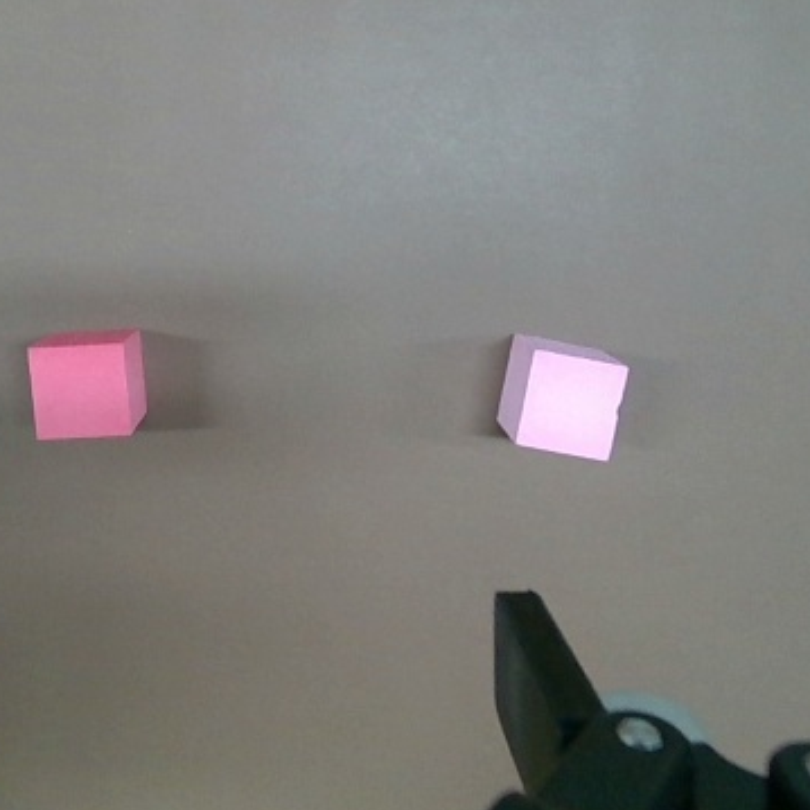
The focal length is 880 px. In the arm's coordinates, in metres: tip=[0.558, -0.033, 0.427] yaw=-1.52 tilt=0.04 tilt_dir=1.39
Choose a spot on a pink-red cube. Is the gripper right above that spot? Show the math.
Pink-red cube: pixel (91, 395)
Where the gripper would land: (302, 307)
Error right in the picture: about -0.131 m
Error up in the picture: about -0.046 m
Picture right, in the arm's axes = (cos(yaw), sin(yaw)) = (cos(-1.52), sin(-1.52)) = (0.051, -0.999)
Picture up, in the arm's axes = (-sin(yaw), cos(yaw)) = (0.999, 0.051)
Move = error right * picture right + error up * picture up = -0.131 * (0.051, -0.999) + (-0.046) * (0.999, 0.051) = (-0.053, 0.129) m
Target = tip + move = (0.558, -0.033) + (-0.053, 0.129) = (0.505, 0.096) m
Distance to move = sqrt((-0.053)^2 + 0.129^2) = 0.139 m
Lined up (within 0.02 m)? 0.139 >= 0.02, so no
